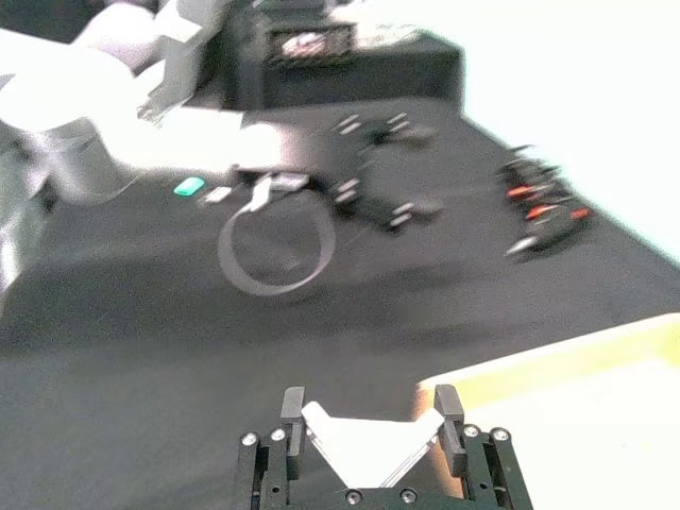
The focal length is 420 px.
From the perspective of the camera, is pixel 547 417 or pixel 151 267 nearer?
pixel 547 417

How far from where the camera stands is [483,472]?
12.2 cm

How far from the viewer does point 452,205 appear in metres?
0.469

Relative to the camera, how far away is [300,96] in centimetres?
101.9

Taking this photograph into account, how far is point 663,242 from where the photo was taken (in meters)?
0.675

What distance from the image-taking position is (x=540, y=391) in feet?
0.935

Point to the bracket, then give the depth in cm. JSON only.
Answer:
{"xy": [367, 440], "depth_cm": 14.0}

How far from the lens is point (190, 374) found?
0.295 metres

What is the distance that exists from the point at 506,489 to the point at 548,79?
919mm

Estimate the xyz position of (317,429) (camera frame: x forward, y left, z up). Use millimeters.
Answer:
(143, 8, -59)

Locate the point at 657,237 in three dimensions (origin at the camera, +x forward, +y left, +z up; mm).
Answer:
(683, -523, 30)

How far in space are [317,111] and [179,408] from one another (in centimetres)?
55.0

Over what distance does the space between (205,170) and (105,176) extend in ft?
0.263

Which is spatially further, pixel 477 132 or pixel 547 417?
pixel 477 132

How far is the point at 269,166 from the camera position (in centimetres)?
29.1

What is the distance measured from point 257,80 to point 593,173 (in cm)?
74.6

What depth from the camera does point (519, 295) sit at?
1.183 feet

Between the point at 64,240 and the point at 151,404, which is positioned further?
the point at 64,240
